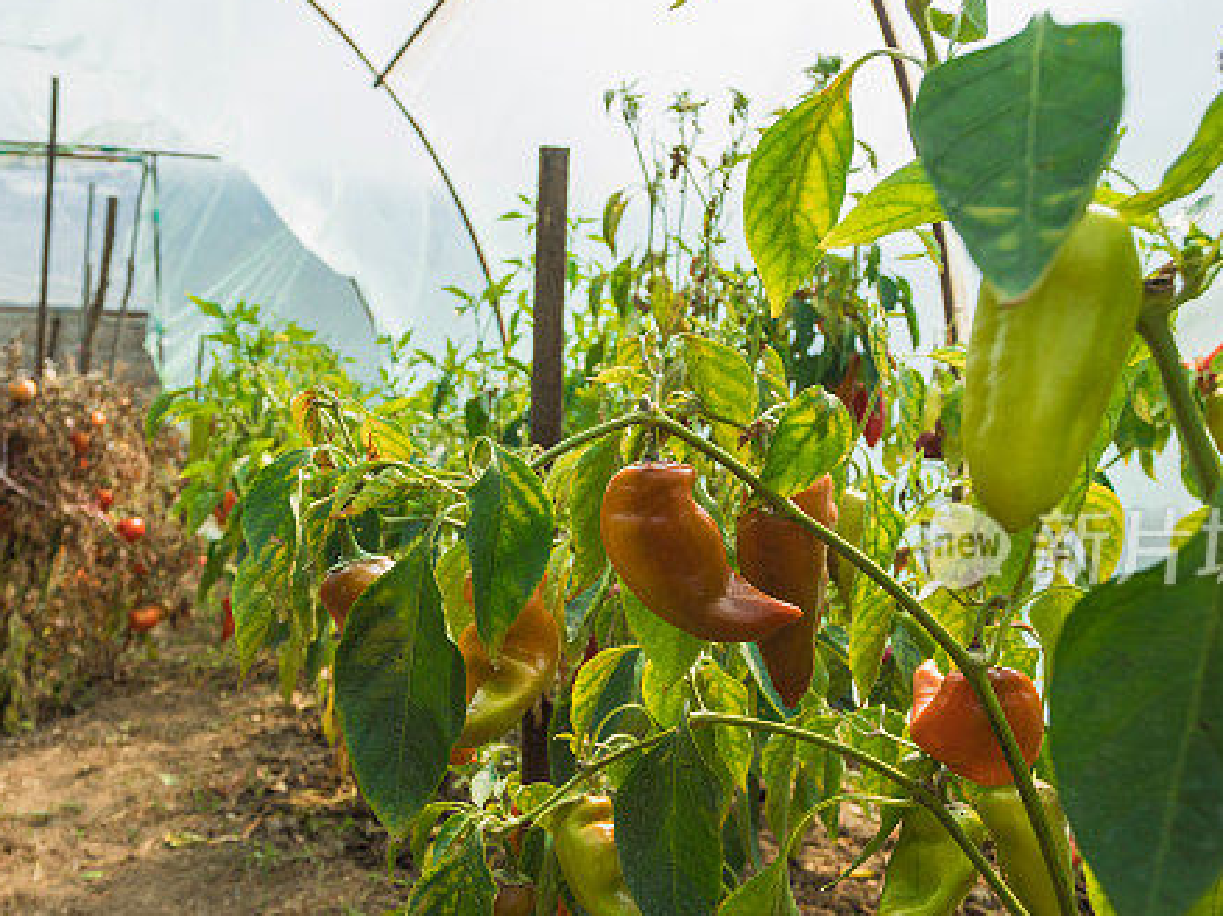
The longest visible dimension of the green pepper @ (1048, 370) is ten centimetres.
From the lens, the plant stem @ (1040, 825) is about fifty-eight centimetres away.
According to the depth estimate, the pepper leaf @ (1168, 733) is thirty-six centimetres from the camera.
